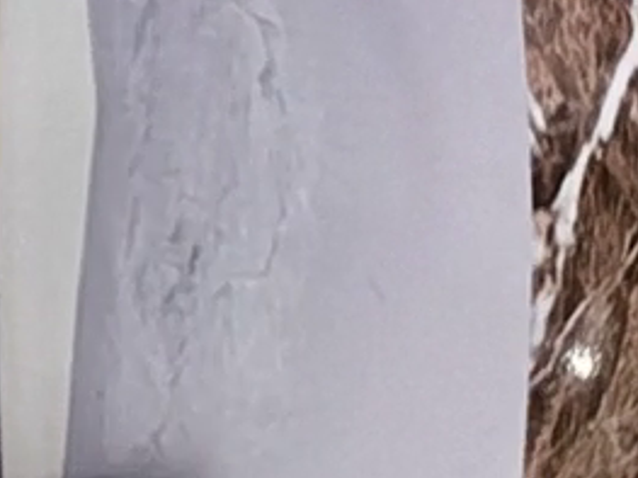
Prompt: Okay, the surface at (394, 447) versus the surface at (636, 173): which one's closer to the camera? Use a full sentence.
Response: Looking at the surface at (394, 447) and the surface at (636, 173), what sits nearer the lens is the surface at (394, 447).

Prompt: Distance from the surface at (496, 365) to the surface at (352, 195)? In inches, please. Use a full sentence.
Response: Taking depth into account, the surface at (352, 195) and the surface at (496, 365) are 1.8 in apart.

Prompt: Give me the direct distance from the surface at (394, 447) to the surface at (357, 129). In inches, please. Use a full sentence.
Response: The real-world distance between the surface at (394, 447) and the surface at (357, 129) is approximately 2.0 in.

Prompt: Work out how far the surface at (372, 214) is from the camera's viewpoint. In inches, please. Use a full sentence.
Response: The distance from the camera to the surface at (372, 214) is 4.9 in.

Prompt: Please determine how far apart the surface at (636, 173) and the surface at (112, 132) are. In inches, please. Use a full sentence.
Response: The direct distance between the surface at (636, 173) and the surface at (112, 132) works out to 4.9 in.

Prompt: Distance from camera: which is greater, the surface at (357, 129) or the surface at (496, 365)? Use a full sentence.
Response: Looking at the surface at (357, 129) and the surface at (496, 365), the one further back is the surface at (496, 365).

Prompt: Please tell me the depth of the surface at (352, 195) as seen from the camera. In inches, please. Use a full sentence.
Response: Measured from the camera, the surface at (352, 195) is 4.8 in away.

